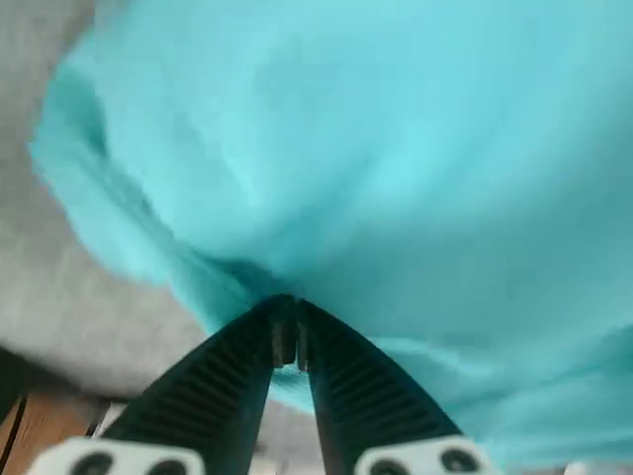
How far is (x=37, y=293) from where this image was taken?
177 mm

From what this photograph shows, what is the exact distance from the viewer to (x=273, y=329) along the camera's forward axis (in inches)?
4.68

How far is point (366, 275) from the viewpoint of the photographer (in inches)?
5.43

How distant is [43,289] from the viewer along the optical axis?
17.4 centimetres

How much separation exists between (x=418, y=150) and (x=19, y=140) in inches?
4.34

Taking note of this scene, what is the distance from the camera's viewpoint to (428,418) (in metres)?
0.086

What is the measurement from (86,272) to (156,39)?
0.101 meters

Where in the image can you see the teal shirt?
(396, 168)

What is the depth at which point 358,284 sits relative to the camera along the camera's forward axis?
0.461ft

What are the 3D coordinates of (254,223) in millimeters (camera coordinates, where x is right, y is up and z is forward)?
(-21, 4, 129)

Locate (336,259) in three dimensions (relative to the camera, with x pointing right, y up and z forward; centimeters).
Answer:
(0.3, -0.7, 13.5)

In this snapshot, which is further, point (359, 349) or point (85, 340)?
point (85, 340)

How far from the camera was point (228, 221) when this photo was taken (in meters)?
0.129

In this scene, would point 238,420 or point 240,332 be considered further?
point 240,332

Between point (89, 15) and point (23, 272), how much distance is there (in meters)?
0.112

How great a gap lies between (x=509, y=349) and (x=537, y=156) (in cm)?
7.5

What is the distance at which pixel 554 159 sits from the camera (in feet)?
0.344
